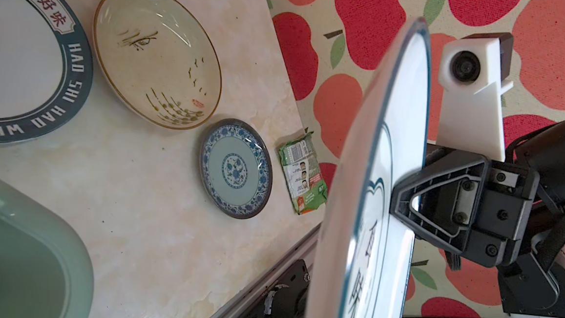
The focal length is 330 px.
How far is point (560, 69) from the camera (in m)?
0.523
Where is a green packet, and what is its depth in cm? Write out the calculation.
Location: (307, 187)
Edge pixels: (294, 141), (313, 210)
Size in pixels = √((313 − 294)² + (210 − 141)²) = 72 px
True size ≈ 14.2 cm
Depth = focal length × true size ÷ size in pixels = 330 × 14.2 ÷ 72 = 65.1 cm
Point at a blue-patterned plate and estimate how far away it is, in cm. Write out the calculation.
Location: (236, 159)
Edge pixels: (236, 119), (236, 217)
Size in pixels = 217 − 119 = 98 px
True size ≈ 14.9 cm
Depth = focal length × true size ÷ size in pixels = 330 × 14.9 ÷ 98 = 50.2 cm
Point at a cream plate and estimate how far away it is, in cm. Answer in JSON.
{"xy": [157, 57], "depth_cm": 45.5}
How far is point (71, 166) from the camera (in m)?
0.351
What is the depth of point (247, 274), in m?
0.520
